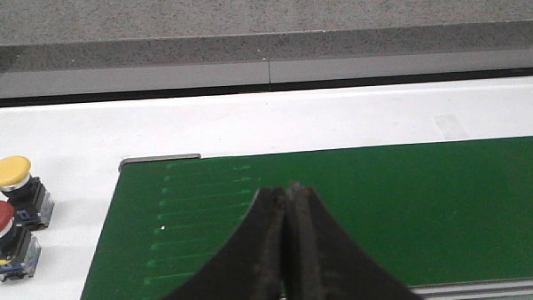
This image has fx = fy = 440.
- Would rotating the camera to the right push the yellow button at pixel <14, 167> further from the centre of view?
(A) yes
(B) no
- A
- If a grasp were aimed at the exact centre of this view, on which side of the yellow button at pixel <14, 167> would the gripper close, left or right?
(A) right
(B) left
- A
